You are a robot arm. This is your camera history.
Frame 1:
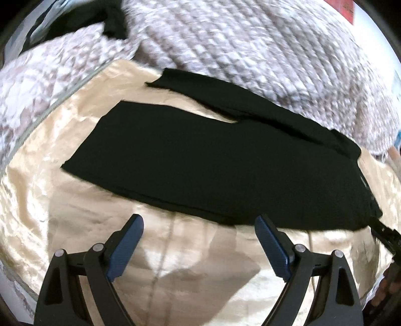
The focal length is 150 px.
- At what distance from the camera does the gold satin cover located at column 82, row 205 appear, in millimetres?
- About 111 millimeters
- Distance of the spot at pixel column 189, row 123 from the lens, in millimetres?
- About 213 millimeters
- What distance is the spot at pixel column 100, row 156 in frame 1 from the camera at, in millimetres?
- About 147 millimeters
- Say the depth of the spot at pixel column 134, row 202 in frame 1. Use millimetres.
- About 130 millimeters
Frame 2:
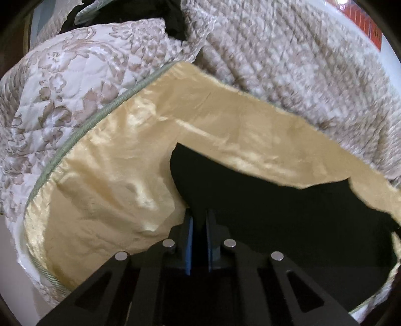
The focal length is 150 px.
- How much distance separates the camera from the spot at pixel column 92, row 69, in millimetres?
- About 124 millimeters
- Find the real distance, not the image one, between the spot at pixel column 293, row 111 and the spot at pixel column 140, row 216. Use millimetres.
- About 479 millimeters
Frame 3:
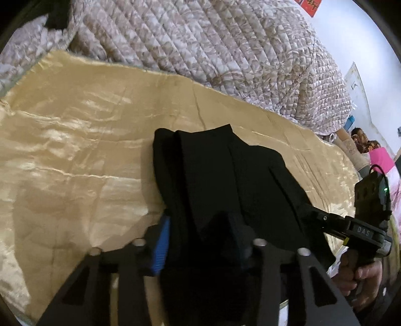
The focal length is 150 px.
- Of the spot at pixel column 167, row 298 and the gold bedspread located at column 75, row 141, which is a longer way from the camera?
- The gold bedspread located at column 75, row 141
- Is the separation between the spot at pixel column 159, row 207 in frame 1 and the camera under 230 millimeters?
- Yep
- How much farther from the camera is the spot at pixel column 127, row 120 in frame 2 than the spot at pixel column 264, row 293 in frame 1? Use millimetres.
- 86 millimeters
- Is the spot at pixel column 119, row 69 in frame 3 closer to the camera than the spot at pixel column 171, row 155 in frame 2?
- Nope
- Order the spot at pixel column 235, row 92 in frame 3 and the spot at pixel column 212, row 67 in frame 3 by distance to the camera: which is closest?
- The spot at pixel column 212, row 67 in frame 3
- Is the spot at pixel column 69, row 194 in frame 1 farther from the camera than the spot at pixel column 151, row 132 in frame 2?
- Nope
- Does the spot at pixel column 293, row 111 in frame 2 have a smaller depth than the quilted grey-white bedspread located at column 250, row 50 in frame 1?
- Nope
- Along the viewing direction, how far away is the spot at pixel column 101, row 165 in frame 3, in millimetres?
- About 134 millimeters
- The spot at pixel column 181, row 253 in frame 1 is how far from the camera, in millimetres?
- About 109 millimeters
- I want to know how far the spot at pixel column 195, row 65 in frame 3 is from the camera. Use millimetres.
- About 355 millimeters
